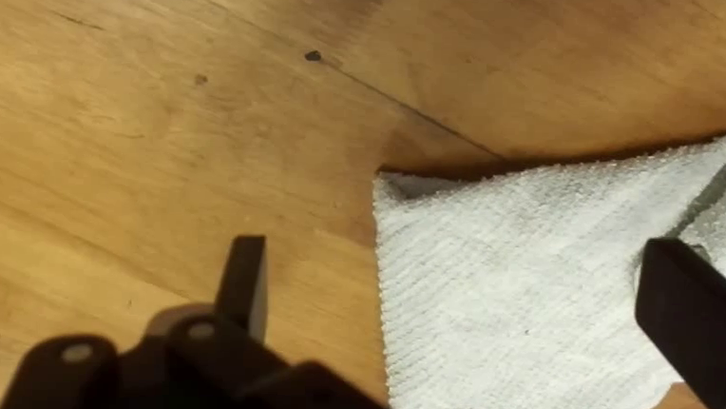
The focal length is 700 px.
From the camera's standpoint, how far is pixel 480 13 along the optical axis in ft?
0.866

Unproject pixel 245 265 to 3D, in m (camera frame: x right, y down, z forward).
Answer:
(-0.024, 0.012, 0.139)

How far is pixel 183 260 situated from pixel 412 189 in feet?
0.400

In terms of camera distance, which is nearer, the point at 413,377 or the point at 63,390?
the point at 63,390

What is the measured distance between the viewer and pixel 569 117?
29.3cm

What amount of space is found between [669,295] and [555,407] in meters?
0.245

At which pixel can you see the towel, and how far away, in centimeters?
(521, 285), 32.9 centimeters

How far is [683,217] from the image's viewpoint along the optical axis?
30.7 centimetres

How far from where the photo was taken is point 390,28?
0.877 feet

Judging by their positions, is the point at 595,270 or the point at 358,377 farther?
the point at 358,377

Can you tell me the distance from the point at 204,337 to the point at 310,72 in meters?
0.182

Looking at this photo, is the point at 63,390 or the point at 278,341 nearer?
the point at 63,390

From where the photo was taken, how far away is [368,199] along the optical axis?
31.9cm

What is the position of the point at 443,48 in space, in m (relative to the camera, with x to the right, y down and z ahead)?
(0.031, -0.062, 0.273)

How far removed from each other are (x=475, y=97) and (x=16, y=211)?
21.8 centimetres

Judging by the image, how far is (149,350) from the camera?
11.5 cm

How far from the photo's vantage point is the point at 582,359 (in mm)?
363

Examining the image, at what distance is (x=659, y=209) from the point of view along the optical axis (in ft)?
0.997
